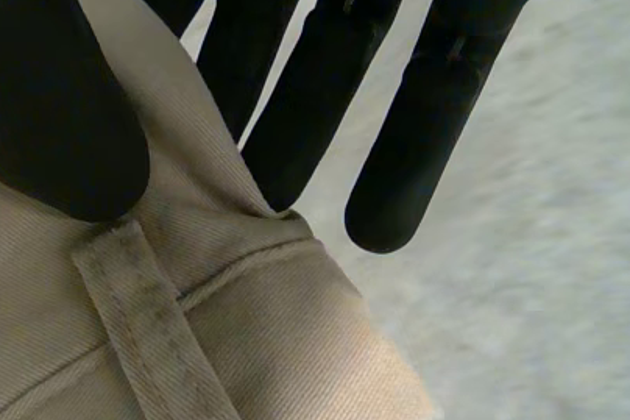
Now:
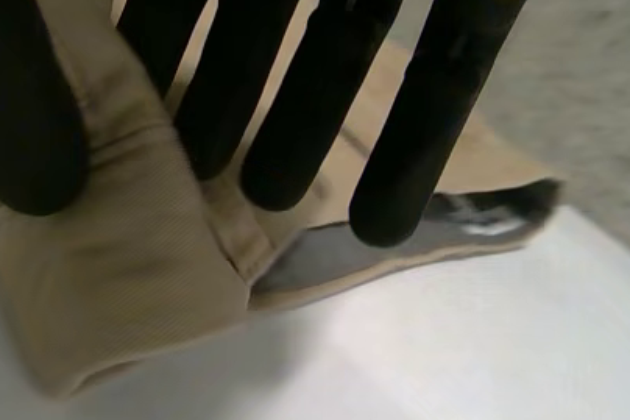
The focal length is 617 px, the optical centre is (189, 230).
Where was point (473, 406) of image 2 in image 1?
out of view
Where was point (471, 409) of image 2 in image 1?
out of view
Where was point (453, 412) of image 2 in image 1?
out of view
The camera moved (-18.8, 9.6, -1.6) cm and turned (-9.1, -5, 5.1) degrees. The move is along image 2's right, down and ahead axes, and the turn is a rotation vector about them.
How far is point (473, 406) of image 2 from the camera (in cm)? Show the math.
Match in image 1: out of view, so can't triangulate
Estimated depth ~ 33.5 cm
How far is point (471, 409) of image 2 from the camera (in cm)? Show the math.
Match in image 1: out of view, so can't triangulate
Estimated depth ~ 33.2 cm
